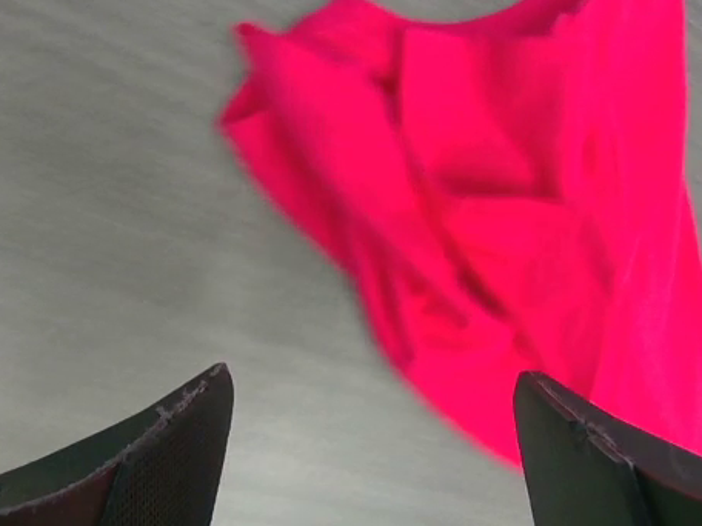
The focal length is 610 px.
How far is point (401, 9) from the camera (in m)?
0.280
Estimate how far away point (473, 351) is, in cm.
29.2
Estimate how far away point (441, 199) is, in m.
0.264
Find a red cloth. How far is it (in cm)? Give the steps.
Pixel: (484, 168)
Edge pixels: (445, 25), (518, 463)
Span in the image = √((518 - 445)² + (463 - 25)²) = 444 px
True span ≈ 22.0 cm
Distance = focal length · true span / span in the image = 610 · 22.0 / 444 = 30.2 cm
